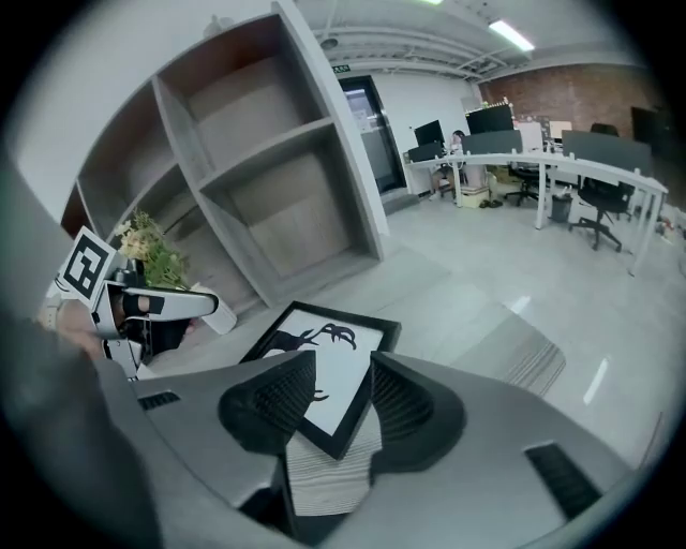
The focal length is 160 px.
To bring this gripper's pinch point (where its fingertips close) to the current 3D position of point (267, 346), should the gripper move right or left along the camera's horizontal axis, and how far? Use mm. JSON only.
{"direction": "left", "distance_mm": 115}

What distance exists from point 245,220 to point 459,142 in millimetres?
3180

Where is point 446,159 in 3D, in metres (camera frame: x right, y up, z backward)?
(1.689, 1.820, -2.048)

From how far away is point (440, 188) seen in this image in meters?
3.05

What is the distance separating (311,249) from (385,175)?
12.571 feet

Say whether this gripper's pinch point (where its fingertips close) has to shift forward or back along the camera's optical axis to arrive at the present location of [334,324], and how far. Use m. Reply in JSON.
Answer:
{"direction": "forward", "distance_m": 0.120}

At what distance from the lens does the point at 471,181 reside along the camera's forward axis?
200.1cm

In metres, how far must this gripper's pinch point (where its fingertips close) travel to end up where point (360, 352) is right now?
0.09

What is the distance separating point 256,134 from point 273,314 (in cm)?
40.0

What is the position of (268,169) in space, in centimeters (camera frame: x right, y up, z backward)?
(-16.6, 22.7, -31.0)

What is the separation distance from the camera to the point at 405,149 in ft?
9.70

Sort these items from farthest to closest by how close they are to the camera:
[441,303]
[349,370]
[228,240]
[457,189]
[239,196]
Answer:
[457,189] → [239,196] → [228,240] → [441,303] → [349,370]

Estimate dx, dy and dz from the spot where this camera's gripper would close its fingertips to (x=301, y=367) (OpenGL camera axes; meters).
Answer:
(-0.018, -0.006, 0.017)

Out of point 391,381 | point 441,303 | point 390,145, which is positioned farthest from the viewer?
point 390,145

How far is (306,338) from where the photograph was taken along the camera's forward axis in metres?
0.22

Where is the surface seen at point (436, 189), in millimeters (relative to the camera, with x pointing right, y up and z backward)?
(2147, 1865, -3148)

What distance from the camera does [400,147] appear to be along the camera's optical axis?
2.94 m

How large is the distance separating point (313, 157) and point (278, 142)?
0.475 feet

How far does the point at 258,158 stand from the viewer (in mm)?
222

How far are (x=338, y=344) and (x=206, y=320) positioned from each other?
31.1cm

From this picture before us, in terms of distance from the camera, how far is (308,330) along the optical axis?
9.22 inches

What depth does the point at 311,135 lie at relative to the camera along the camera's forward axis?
23.0cm

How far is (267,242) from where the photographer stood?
38.0cm

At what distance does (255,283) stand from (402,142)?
413.1 cm

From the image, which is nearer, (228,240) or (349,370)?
(349,370)

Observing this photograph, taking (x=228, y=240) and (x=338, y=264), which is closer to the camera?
(x=228, y=240)

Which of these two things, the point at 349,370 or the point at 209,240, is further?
the point at 209,240
